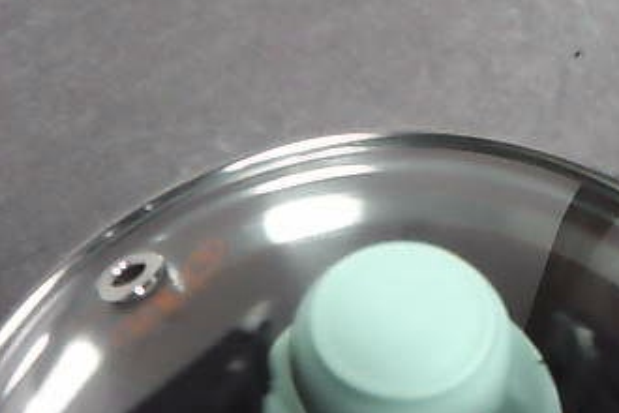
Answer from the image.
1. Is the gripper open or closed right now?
can't tell, no fingers visible
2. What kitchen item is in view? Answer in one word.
lid
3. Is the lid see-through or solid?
see-through
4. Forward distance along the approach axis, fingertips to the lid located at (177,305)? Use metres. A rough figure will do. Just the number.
0.05
